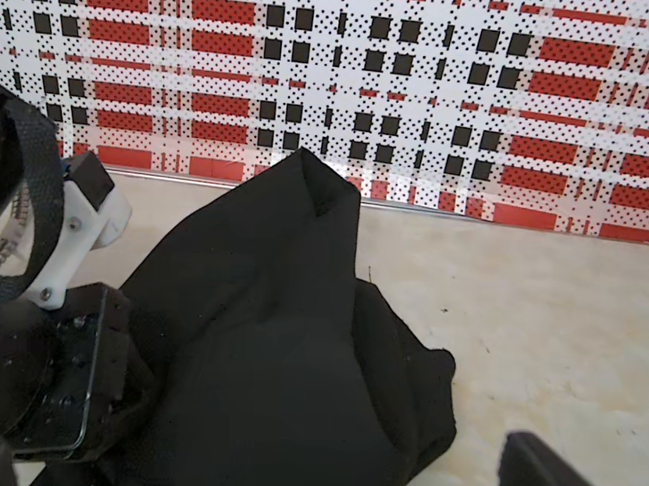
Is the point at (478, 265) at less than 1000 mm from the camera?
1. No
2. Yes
2
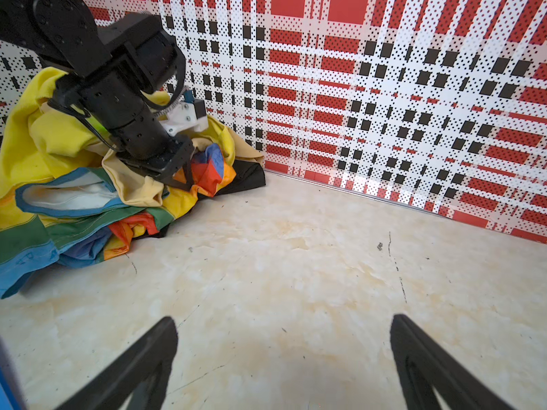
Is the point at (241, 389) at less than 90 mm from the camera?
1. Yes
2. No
2
